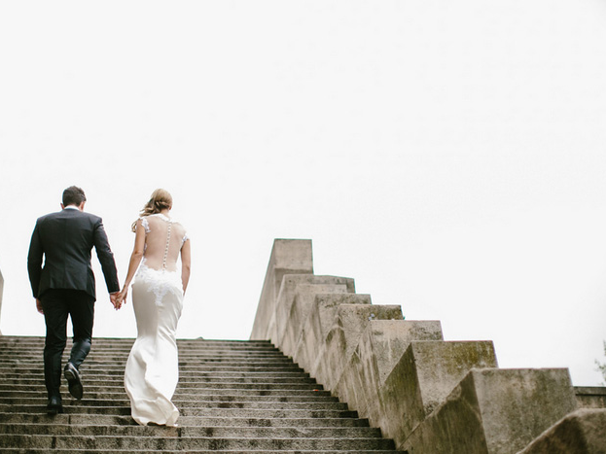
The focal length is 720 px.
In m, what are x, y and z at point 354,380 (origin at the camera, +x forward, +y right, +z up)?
(6.06, 0.43, -1.28)

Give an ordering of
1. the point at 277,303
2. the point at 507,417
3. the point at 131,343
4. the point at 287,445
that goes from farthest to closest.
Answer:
the point at 277,303
the point at 131,343
the point at 287,445
the point at 507,417

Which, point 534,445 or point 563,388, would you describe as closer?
point 534,445

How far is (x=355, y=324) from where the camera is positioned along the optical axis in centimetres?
666

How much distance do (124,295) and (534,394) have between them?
3245mm

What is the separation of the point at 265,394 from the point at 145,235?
204 cm

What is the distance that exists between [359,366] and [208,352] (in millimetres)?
3657

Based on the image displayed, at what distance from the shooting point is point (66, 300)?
5.52 m

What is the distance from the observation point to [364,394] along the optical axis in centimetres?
578

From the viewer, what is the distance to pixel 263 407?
20.1 feet

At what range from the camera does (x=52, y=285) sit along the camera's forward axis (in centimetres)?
541

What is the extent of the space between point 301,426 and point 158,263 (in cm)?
170

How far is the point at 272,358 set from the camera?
9.19 m

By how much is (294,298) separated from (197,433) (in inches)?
187

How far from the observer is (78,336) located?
18.1 feet

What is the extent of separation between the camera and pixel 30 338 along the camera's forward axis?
9.57m

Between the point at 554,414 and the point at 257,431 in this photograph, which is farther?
the point at 257,431

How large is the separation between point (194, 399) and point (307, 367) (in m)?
2.05

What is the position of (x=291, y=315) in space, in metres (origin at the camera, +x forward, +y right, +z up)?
(9.72, -0.16, -1.19)

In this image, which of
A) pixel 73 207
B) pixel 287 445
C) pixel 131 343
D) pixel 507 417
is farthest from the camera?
pixel 131 343

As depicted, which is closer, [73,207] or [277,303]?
[73,207]

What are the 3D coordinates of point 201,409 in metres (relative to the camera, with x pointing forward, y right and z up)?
(5.82, -0.81, -1.47)

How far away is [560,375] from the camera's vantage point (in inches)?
156
